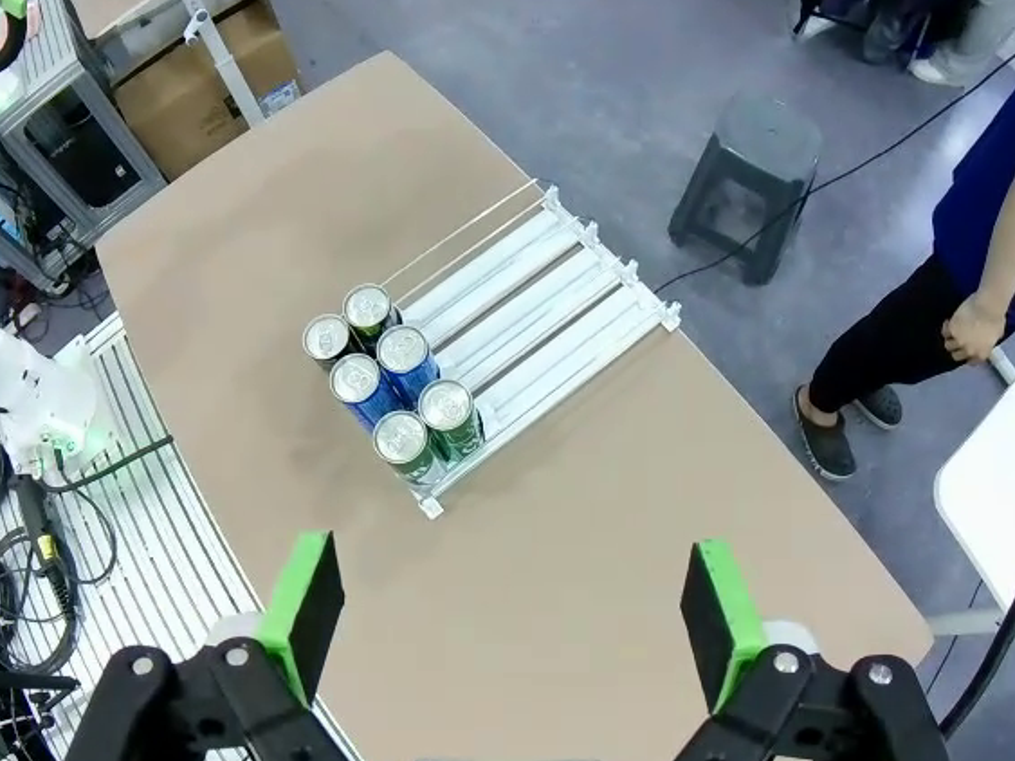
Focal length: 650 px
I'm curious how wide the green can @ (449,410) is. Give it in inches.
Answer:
1.8
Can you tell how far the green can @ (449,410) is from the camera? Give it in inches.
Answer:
24.0
